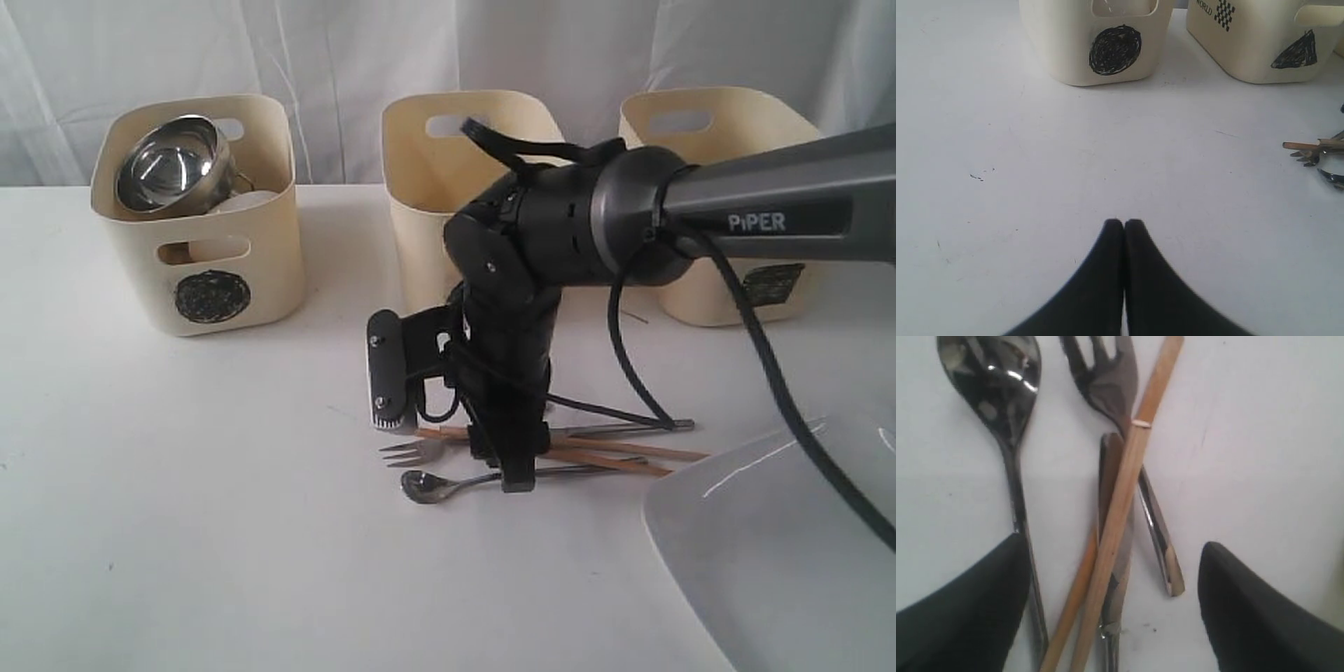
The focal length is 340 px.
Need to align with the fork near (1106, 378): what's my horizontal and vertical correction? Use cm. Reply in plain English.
Correction is 0.4 centimeters to the left and 6.5 centimeters up.
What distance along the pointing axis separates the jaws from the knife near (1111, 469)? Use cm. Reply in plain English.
The knife near (1111, 469): 3.3 centimeters.
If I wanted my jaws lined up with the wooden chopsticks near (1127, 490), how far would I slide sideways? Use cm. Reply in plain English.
For the wooden chopsticks near (1127, 490): 0.4 centimeters to the right.
